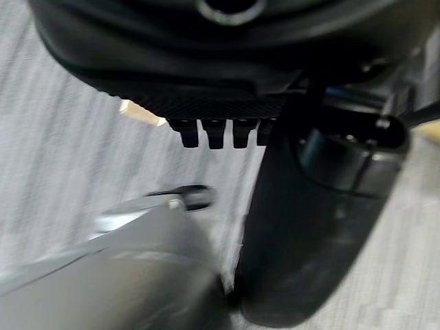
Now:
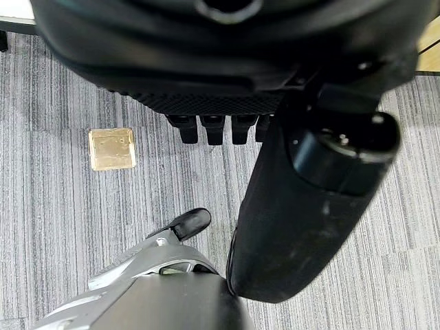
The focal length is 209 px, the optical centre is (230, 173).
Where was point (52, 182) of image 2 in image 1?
[78, 108]
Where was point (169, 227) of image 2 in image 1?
[172, 193]
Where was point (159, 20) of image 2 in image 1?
on the gripper
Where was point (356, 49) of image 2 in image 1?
on the gripper
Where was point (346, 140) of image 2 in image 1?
on the gripper
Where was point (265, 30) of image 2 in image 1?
on the gripper
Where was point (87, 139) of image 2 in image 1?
hidden
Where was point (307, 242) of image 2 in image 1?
on the gripper
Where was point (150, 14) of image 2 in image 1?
on the gripper
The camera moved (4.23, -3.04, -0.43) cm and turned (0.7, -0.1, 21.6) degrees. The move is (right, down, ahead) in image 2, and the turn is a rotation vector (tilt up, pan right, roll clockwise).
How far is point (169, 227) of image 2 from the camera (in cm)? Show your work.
Same point in image 1: (172, 193)
Lens distortion: small
Without the rotation = (172, 193) rotated by (-0.7, 0.1, -21.6) degrees = (184, 215)
Parallax in x = 184 − 169 = 15 px
Pixels from centre = 184 − 230 = -46 px
Depth = (focal length × move right − pixels from centre × move ahead) / parallax = (209 × 4.23 − (-46) × (-0.43)) / 15 = (884.07 − 19.78) / 15 = 864.29 / 15 = 57.6 cm
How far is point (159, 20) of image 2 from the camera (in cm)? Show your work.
Same point in image 1: it moves with the camera, so can't triangulate
Estimated depth ≈ 4.0 cm
